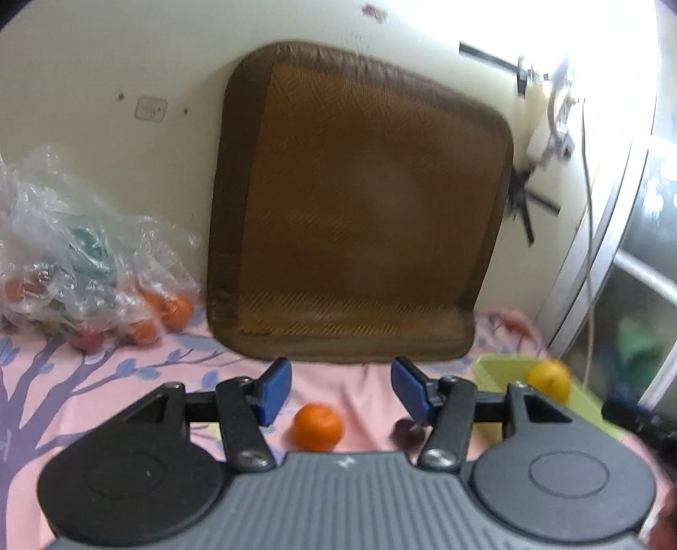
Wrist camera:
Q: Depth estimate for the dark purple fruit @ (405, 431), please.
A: Its depth is about 230 mm.
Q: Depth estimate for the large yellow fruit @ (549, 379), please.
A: Its depth is about 299 mm.
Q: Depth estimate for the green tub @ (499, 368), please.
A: Its depth is about 318 mm.
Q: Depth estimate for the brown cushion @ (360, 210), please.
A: Its depth is about 335 mm.
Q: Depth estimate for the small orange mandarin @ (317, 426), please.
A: Its depth is about 201 mm.
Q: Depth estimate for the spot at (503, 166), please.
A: Its depth is about 370 mm.
